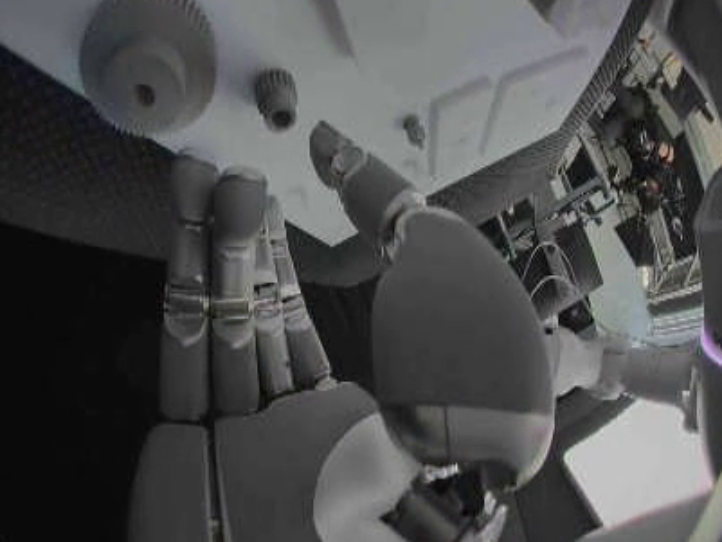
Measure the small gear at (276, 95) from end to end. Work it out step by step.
True size ≈ 2.6 cm
Opposite edges: (276, 69), (276, 130)
Size in the image = 130 - 69 = 61 px
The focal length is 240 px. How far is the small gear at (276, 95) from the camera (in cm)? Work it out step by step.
Depth = focal length · true size / size in the image = 240 · 2.6 / 61 = 10.2 cm
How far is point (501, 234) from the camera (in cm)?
109.2
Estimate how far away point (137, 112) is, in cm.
7.4
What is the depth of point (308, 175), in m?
0.198
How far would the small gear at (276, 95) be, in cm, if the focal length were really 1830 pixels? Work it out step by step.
Depth = focal length · true size / size in the image = 1830 · 2.6 / 61 = 78.0 cm
